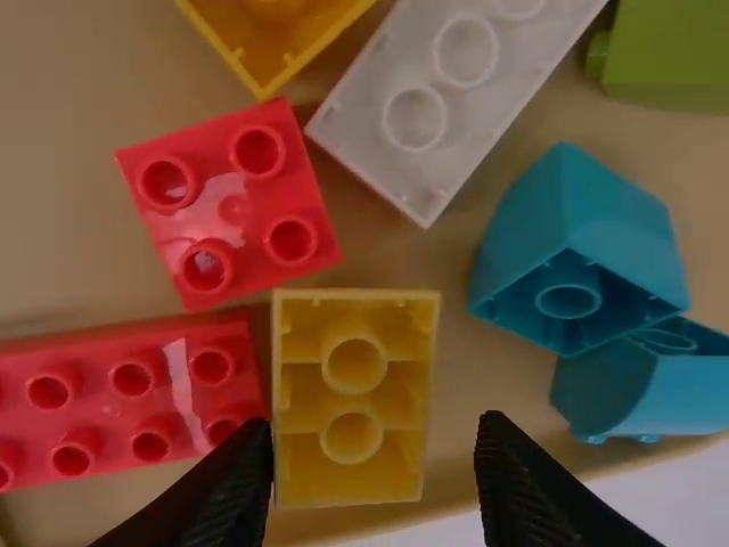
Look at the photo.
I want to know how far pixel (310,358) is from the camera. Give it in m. Looks like 0.088 m.
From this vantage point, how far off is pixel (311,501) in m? Pixel (311,501) sits about 0.092 m away.
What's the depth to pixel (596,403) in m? 0.106 m, roughly.
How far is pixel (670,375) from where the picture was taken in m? It's roughly 0.092 m from the lens.
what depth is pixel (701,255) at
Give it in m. It's 0.121 m away.
